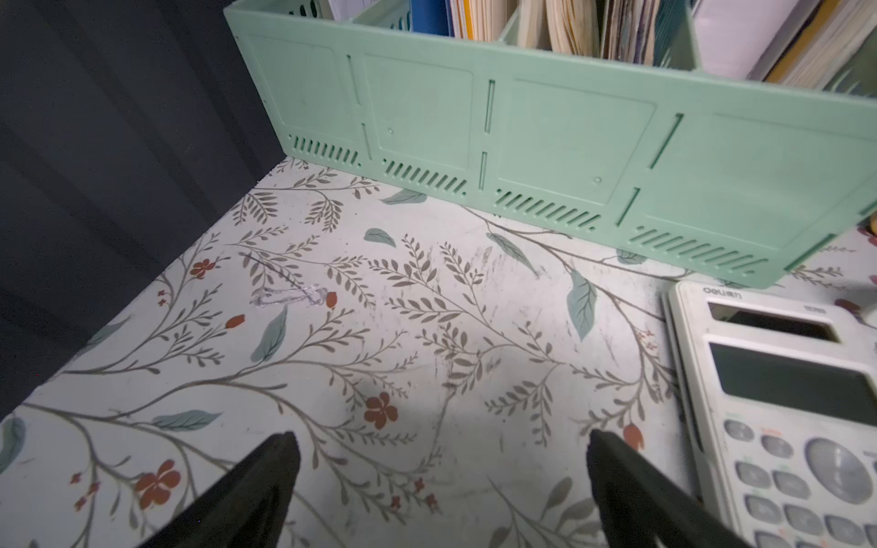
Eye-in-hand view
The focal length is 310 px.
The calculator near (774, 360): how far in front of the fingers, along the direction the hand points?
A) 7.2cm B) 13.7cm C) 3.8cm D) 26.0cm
C)
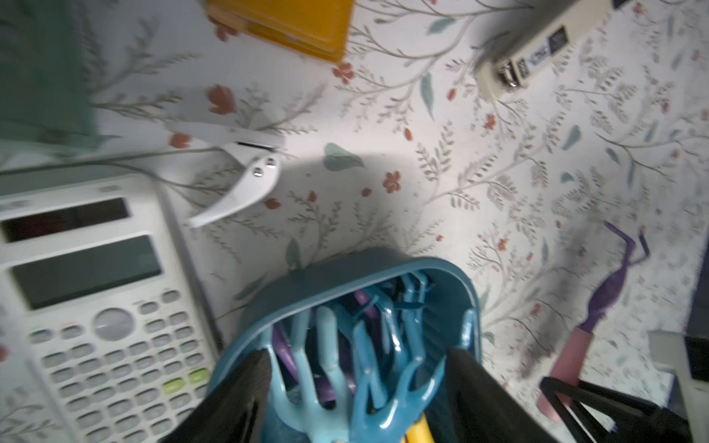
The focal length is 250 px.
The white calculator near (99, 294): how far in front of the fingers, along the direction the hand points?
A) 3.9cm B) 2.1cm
A)
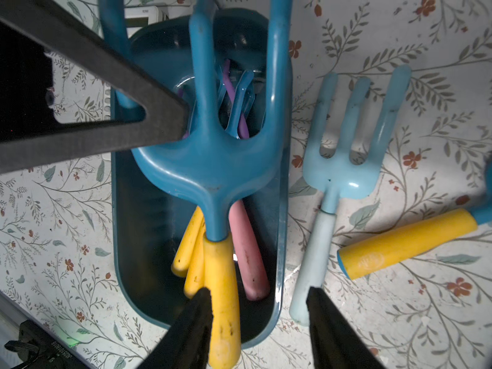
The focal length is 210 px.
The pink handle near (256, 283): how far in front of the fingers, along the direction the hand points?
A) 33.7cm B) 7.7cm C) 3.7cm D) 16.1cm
B)
